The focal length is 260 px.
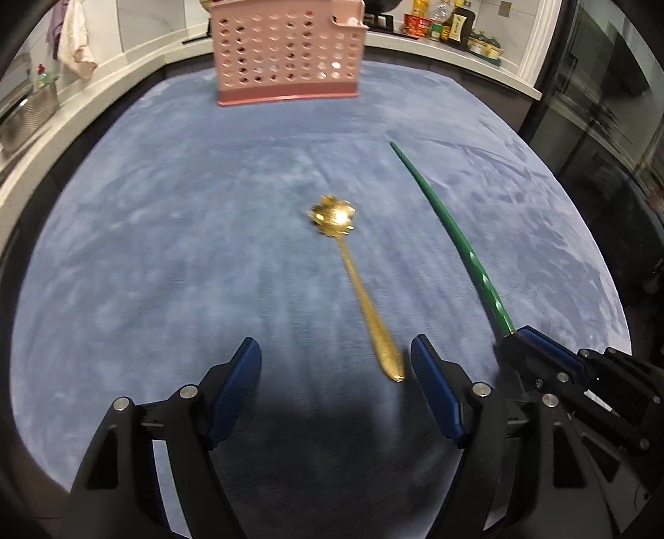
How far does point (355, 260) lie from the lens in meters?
0.16

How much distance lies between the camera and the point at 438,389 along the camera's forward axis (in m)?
0.08

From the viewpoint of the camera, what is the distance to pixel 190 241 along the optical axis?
0.509 ft

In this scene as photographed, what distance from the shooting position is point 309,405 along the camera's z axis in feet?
0.37

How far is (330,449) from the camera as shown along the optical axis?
0.335ft

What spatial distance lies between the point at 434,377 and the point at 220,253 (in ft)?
0.45

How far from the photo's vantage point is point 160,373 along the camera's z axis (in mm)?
111

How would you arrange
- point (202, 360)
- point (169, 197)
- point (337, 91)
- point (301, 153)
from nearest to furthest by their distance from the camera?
point (202, 360) → point (169, 197) → point (301, 153) → point (337, 91)

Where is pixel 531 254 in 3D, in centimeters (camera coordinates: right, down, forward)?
(17.2, -1.3, 17.3)

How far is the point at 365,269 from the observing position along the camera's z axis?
0.15m

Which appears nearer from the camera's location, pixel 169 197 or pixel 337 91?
pixel 169 197

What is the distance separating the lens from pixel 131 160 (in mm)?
204

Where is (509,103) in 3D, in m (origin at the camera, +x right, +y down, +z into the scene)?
(0.684, -0.644, 0.657)

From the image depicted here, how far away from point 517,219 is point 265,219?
22.0 cm

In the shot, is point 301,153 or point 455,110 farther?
point 455,110

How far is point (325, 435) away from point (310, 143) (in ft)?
0.74

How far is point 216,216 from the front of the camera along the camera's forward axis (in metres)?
0.17

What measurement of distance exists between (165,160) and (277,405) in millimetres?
240

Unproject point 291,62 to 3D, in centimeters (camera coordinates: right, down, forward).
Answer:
(-4.8, -24.4, 22.7)

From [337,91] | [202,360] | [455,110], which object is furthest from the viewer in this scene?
[455,110]

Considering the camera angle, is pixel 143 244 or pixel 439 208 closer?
pixel 143 244

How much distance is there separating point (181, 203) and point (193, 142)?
0.10 m

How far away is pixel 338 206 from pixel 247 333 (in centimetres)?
9.3
